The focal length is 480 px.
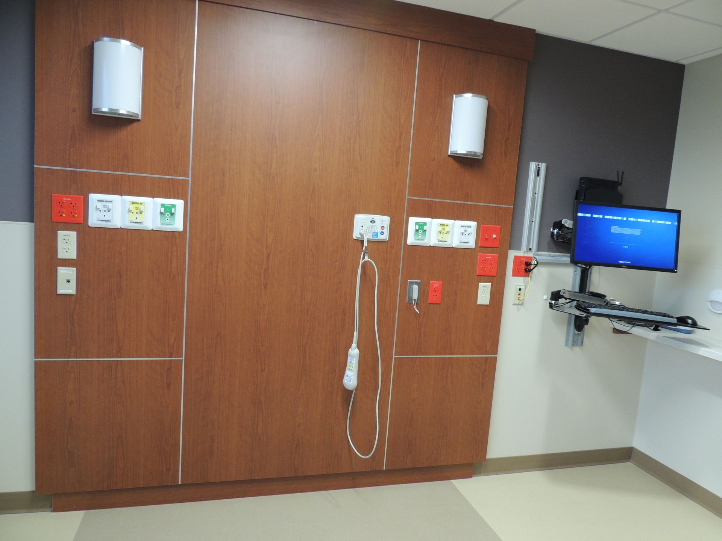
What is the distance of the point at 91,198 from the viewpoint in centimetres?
211

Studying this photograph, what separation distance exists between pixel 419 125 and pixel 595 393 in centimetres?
206

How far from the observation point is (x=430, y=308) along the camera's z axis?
2633 millimetres

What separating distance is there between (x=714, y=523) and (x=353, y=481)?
6.51 ft

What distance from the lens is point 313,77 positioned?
91.7 inches

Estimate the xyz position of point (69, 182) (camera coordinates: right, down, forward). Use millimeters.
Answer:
(-1275, -385, 2090)

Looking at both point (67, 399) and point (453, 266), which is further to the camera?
point (453, 266)

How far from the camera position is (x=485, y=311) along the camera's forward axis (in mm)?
2729

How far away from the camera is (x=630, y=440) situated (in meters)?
3.24

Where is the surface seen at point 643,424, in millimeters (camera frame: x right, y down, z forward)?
(1886, 1029, 3195)

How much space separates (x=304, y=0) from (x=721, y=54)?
2.43 metres

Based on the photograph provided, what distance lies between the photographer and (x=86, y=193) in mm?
2111

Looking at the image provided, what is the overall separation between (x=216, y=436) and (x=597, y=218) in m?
2.30

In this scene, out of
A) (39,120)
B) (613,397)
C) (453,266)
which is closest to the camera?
(39,120)

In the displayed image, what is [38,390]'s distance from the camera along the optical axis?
216 centimetres

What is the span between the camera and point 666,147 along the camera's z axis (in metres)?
3.06

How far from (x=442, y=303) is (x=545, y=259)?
711mm

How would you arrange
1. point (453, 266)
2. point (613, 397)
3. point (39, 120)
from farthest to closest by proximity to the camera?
point (613, 397)
point (453, 266)
point (39, 120)

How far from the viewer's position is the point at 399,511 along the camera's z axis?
2.48 metres

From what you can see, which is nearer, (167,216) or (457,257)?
(167,216)

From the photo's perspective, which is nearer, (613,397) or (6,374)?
(6,374)

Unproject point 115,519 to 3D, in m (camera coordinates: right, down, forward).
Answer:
(-1.15, 1.17, 2.23)

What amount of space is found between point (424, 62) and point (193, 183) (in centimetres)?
131
